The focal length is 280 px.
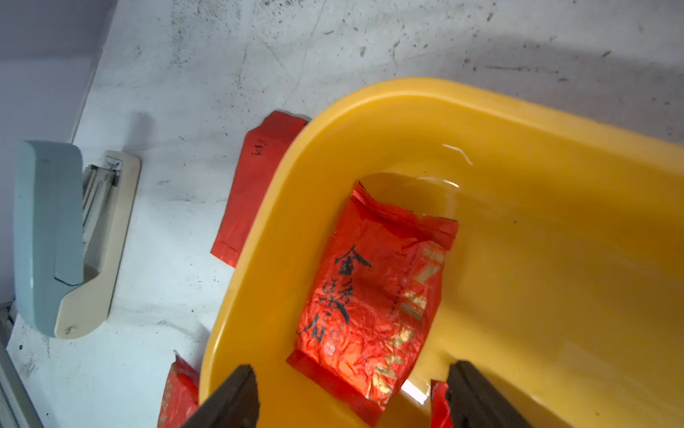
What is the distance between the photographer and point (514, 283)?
0.123 metres

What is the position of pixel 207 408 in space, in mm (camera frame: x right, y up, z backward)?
(-35, -48, -74)

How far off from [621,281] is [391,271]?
9.0cm

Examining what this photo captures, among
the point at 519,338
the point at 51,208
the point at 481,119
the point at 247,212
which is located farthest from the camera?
the point at 51,208

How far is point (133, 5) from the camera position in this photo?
28.4cm

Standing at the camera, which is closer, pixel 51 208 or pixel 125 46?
pixel 51 208

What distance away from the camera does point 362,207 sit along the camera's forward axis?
0.138m

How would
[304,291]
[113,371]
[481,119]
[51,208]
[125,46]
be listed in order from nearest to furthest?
[481,119]
[304,291]
[51,208]
[113,371]
[125,46]

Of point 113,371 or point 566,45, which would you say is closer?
point 566,45

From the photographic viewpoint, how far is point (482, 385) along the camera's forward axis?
7.8 centimetres

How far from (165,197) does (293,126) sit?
13.8 cm

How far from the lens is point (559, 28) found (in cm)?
12.7

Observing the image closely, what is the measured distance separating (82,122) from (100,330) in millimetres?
204

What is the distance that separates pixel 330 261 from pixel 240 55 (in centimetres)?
17.0

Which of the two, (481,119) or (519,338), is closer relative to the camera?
(481,119)

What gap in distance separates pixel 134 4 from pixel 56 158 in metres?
0.170

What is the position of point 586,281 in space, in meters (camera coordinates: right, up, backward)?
(0.101, -0.026, -0.111)

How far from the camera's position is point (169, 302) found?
228 mm

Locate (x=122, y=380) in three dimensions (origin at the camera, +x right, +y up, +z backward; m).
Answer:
(-0.189, -0.134, -0.246)

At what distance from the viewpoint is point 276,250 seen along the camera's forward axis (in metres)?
0.119

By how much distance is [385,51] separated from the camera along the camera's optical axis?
0.538 feet

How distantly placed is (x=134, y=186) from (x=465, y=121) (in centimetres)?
28.1

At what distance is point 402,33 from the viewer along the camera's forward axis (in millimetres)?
160
